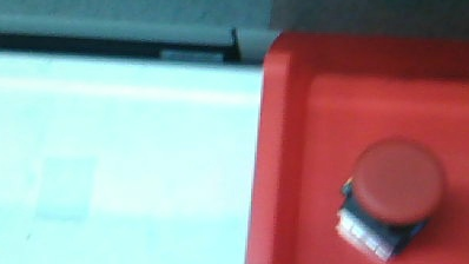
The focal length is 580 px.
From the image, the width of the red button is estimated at 3.7 cm.
